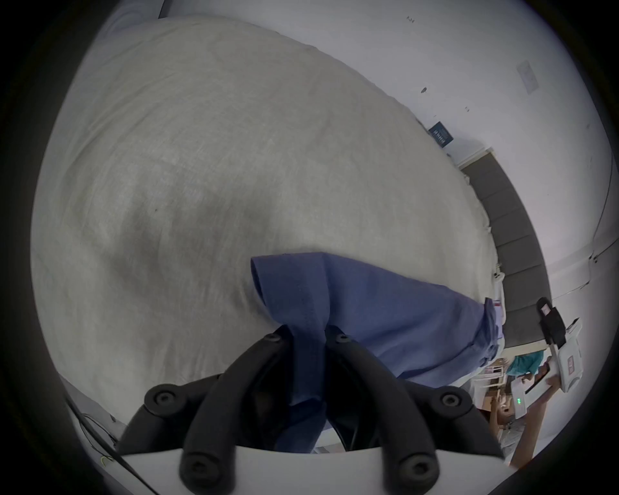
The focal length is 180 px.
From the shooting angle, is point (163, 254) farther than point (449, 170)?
No

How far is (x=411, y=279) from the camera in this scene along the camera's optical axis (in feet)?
0.566

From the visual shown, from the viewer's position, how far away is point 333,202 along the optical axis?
156 mm

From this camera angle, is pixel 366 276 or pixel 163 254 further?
pixel 366 276

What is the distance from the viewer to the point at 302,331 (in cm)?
9.5

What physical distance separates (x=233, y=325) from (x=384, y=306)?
0.113m

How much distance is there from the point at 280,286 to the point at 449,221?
15.98 inches

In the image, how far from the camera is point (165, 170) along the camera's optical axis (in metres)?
0.091

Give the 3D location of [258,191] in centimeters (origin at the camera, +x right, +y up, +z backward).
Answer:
(-3.7, 4.0, -12.3)

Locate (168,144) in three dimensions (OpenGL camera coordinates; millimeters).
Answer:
(-106, 77, -95)

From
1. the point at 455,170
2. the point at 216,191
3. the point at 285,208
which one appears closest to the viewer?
the point at 216,191

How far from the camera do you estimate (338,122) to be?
0.211 meters

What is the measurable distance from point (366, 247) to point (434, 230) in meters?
0.189

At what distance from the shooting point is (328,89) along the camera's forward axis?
245mm

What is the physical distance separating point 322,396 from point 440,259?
0.273 meters

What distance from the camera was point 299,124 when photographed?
17.0 centimetres

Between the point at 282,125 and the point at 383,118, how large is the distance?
0.321 m

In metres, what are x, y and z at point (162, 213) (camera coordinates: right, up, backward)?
(-0.088, 0.021, -0.085)

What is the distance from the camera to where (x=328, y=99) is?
22.7cm

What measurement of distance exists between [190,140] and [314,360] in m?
0.172

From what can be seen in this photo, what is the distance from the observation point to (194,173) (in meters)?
0.101

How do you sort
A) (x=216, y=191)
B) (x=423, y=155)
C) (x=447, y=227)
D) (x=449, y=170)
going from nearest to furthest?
1. (x=216, y=191)
2. (x=447, y=227)
3. (x=423, y=155)
4. (x=449, y=170)

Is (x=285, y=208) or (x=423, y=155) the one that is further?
(x=423, y=155)
